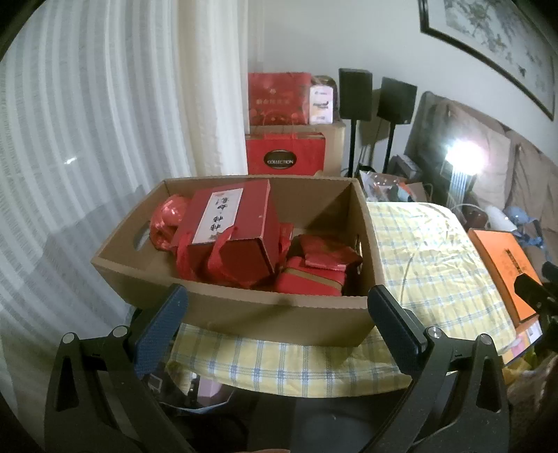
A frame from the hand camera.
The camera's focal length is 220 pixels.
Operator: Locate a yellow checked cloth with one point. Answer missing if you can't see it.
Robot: x=429, y=254
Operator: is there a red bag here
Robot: Yes.
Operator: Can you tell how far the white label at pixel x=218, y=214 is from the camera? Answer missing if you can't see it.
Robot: Around 10.7 inches.
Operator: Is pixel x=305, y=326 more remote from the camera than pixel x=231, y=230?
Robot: No.
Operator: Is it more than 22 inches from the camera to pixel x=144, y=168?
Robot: No.
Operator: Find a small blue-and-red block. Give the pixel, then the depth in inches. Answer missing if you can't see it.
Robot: missing
